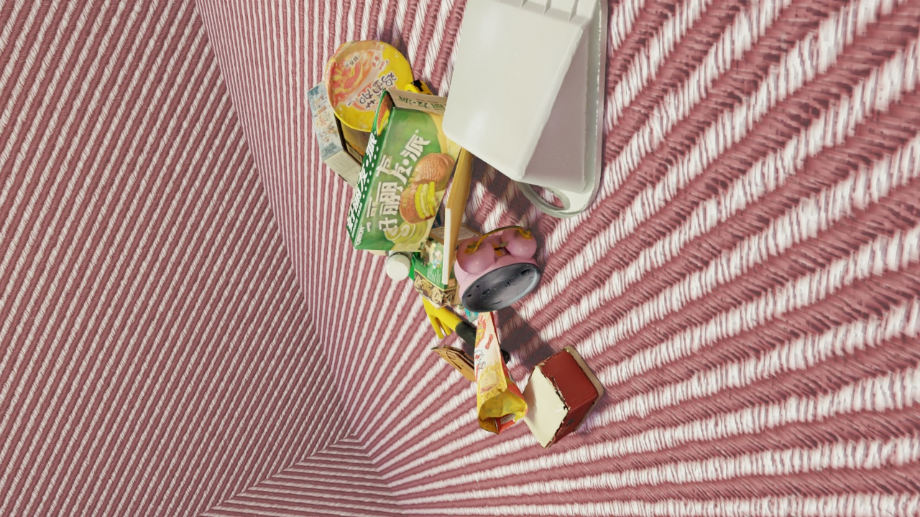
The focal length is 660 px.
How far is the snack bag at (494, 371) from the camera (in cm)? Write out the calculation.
Opposite edges: (478, 316), (517, 421)
Actual size: about 17.6 cm
Size in the image = sqrt((517 - 478)^2 + (421 - 316)^2) = 112 px
Depth = focal length * actual size / size in the image = 660 * 17.6 / 112 = 103.7 cm
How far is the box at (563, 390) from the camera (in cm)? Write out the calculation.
Opposite edges: (524, 420), (593, 372)
Actual size: about 12.3 cm
Size in the image = sqrt((593 - 524)^2 + (420 - 372)^2) = 84 px
Depth = focal length * actual size / size in the image = 660 * 12.3 / 84 = 96.6 cm
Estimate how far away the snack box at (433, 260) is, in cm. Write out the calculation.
Opposite edges: (464, 224), (438, 306)
Actual size: about 13.9 cm
Size in the image = sqrt((464 - 438)^2 + (306 - 224)^2) = 86 px
Depth = focal length * actual size / size in the image = 660 * 13.9 / 86 = 106.7 cm
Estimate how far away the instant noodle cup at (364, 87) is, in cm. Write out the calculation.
Opposite edges: (395, 48), (337, 117)
Actual size: about 14.5 cm
Size in the image = sqrt((395 - 337)^2 + (117 - 48)^2) = 90 px
Depth = focal length * actual size / size in the image = 660 * 14.5 / 90 = 106.3 cm
